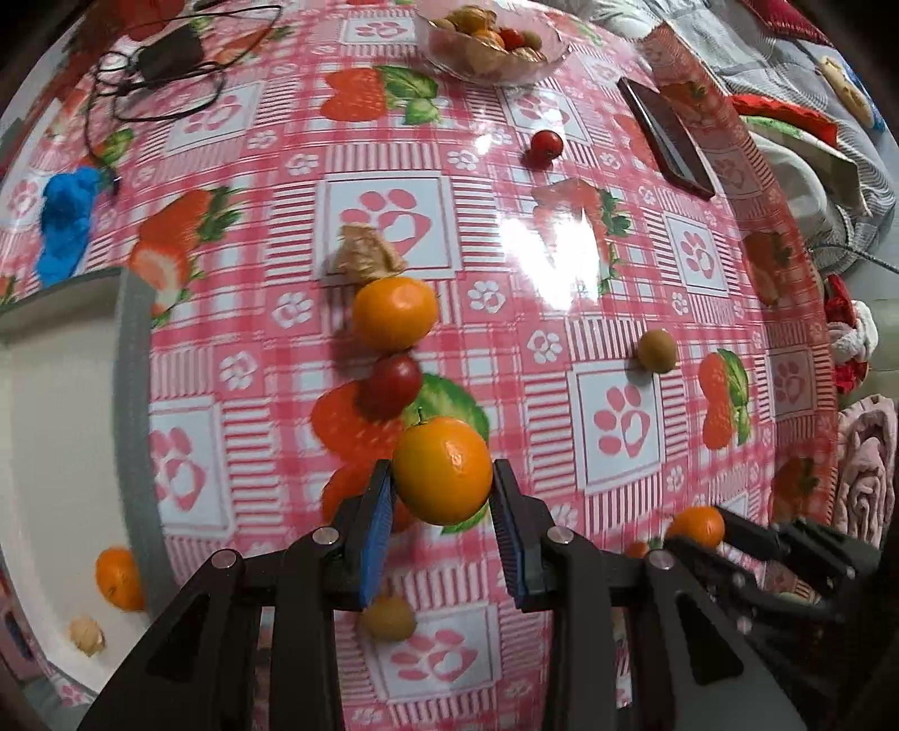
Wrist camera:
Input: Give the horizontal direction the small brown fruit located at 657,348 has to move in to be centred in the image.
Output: left
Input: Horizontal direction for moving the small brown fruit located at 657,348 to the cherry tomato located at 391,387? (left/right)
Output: left
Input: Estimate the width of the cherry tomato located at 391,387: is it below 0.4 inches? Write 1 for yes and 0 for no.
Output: 0
